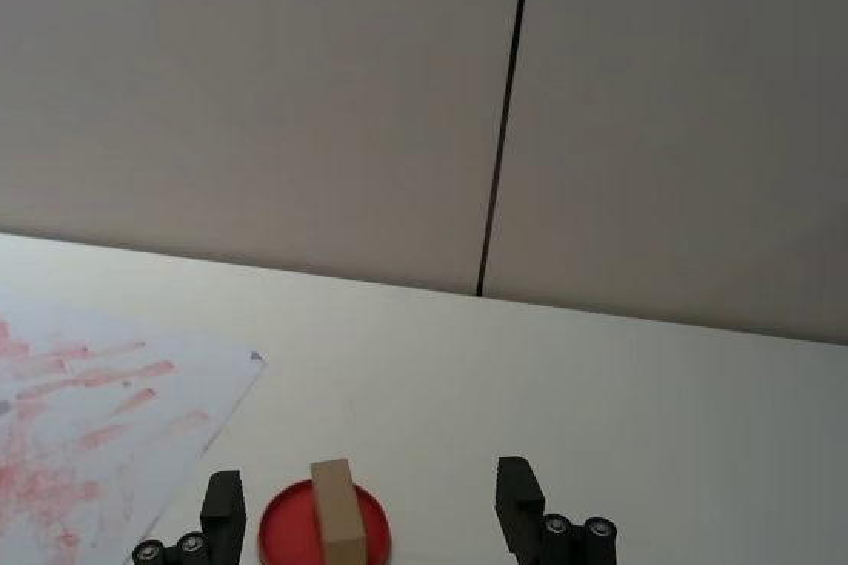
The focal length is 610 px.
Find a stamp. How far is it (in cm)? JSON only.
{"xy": [339, 518], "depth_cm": 26.4}
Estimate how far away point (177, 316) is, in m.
0.463
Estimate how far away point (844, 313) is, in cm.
41.4
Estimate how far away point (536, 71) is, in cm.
37.6
